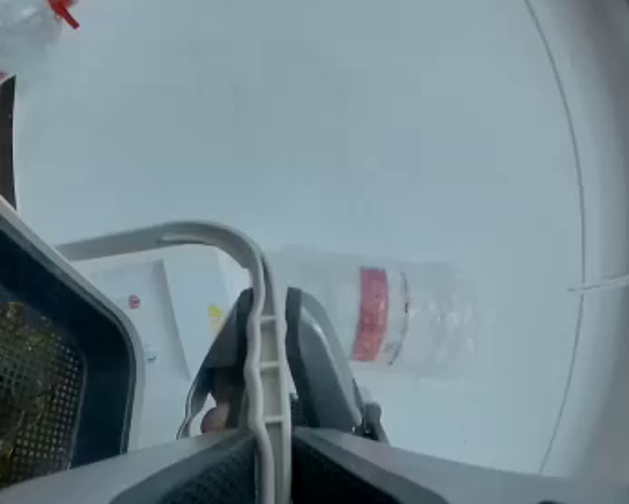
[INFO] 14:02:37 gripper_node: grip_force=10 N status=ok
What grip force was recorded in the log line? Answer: 10 N
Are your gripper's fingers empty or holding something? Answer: Holding something
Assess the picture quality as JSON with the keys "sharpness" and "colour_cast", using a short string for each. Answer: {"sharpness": "slightly soft", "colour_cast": "cool bluish"}
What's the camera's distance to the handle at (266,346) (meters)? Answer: 0.11
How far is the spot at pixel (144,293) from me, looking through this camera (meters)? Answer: 0.41
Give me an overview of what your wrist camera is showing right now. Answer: Your two dark gripper fingers are closed around a pale, curved plastic piece that looks like a handle, next to a dark-lined container with a mesh-like inside at the left. Behind it is a plain white surface with a clear plastic bottle that has a red band lying on it. Part of another clear item with a bit of red shows in the top left corner.
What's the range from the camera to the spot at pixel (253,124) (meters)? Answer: 0.70
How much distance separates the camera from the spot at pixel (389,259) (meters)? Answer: 0.75
